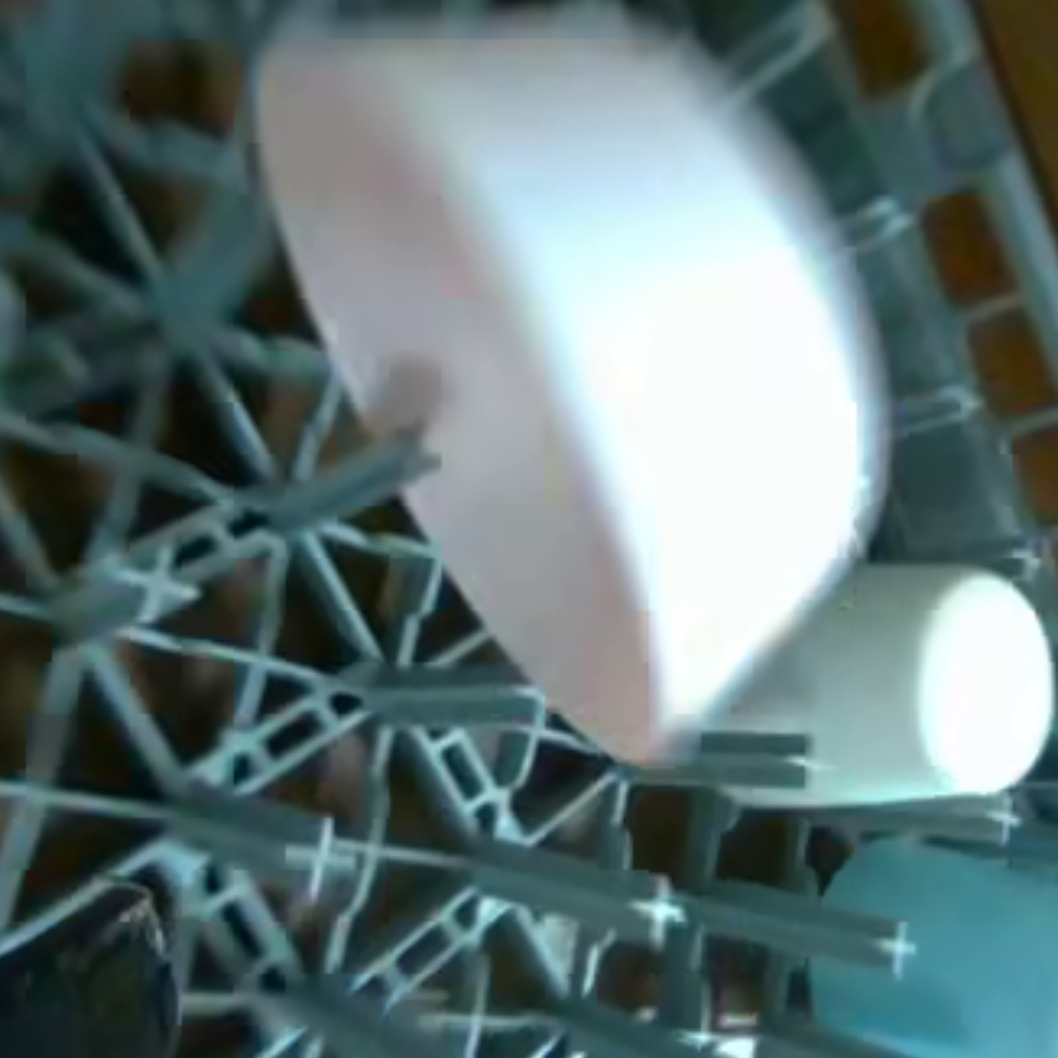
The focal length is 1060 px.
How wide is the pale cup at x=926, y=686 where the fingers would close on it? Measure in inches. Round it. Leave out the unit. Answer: 3
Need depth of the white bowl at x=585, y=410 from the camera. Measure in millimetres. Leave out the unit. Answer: 131
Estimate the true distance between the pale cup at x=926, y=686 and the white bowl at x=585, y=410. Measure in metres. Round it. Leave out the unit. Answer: 0.15
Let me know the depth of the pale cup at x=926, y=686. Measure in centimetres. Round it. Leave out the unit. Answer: 25
